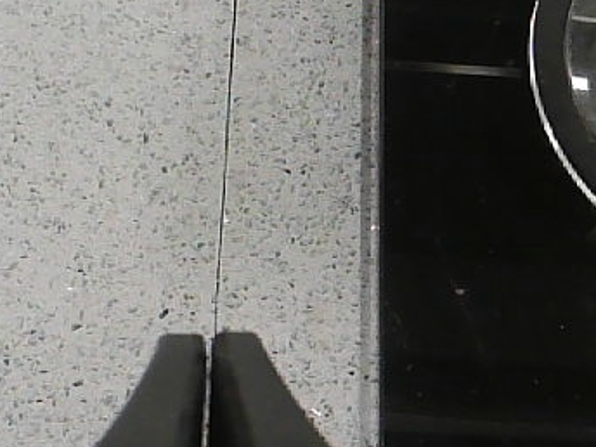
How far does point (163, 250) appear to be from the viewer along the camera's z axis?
0.319m

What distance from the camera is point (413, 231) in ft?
1.091

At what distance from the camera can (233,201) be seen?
0.328 m

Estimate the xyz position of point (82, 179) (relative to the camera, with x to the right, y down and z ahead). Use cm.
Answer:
(-8.2, -1.7, 32.2)

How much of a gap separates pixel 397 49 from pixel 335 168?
5.9 centimetres

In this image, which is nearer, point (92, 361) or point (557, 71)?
point (92, 361)

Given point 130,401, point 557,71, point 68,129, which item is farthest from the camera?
point 557,71

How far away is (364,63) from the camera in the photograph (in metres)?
0.352

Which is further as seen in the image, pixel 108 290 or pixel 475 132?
pixel 475 132

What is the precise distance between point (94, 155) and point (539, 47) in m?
0.182

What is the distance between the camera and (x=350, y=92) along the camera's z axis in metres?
0.348

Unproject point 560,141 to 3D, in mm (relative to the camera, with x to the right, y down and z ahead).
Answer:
(100, -32, 343)

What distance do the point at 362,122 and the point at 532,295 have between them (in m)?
0.091

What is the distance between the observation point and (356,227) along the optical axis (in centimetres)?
33.1

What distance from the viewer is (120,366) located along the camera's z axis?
0.998 feet

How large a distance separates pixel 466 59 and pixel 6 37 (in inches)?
7.37

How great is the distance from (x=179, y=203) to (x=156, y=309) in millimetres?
42

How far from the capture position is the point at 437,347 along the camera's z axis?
0.321m

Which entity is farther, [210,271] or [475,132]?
[475,132]

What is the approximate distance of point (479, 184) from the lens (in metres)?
0.341

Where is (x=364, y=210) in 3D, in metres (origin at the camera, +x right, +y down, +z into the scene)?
(0.026, -0.005, 0.333)

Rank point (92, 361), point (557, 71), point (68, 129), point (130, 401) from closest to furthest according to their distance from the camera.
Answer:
point (130, 401) < point (92, 361) < point (68, 129) < point (557, 71)
